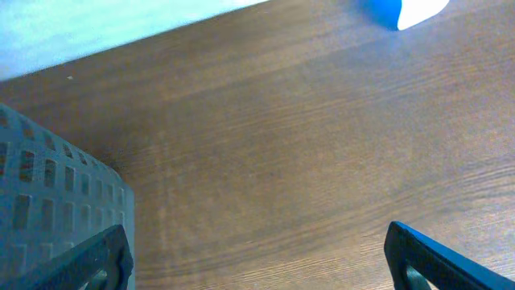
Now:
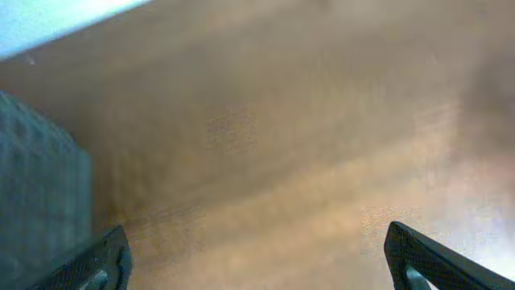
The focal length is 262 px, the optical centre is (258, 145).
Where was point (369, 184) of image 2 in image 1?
hidden
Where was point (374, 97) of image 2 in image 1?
[430, 161]
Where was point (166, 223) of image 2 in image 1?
[213, 272]
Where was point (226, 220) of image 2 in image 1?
[275, 276]
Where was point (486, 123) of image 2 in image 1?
out of view
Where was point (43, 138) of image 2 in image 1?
[100, 186]
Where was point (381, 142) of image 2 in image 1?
[435, 212]
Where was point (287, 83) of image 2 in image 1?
[340, 135]
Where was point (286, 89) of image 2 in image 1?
[339, 141]
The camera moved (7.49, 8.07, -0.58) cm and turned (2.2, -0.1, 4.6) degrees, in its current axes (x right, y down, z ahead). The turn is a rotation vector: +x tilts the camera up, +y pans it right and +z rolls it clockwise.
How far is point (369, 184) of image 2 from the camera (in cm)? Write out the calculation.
In image 1: hidden, so can't triangulate
Depth ≈ 31.0 cm
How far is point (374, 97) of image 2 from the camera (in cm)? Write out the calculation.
In image 1: (430, 161)
Lens distortion: small
Corrected for the turn = (430, 161) rotated by (-2.2, 0.1, -4.6) degrees = (432, 157)
Disparity in y = 157 − 97 = 60 px
Pixels from centre = 157 − 145 = 12 px
Depth = (focal length × move down − pixels from centre × move ahead) / disparity = (262 × 8.07 − 12 × (-0.58)) / 60 = (2114.34 − (-6.96)) / 60 = 2121.3 / 60 = 35.4 cm
